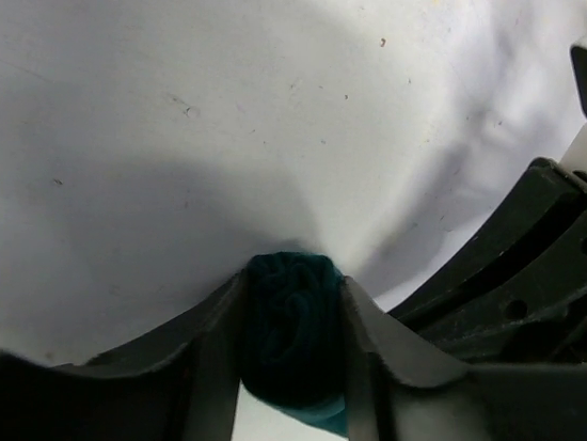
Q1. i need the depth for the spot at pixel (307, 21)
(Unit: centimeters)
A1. ~12.2 centimeters

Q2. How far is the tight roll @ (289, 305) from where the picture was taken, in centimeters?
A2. ~13.5 centimeters

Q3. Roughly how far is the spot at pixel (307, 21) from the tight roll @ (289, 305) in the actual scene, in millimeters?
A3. ~86 millimeters

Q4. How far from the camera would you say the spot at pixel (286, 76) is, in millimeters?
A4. ~125 millimeters

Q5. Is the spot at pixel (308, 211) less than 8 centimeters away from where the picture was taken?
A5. no

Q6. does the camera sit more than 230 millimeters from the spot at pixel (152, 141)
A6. no

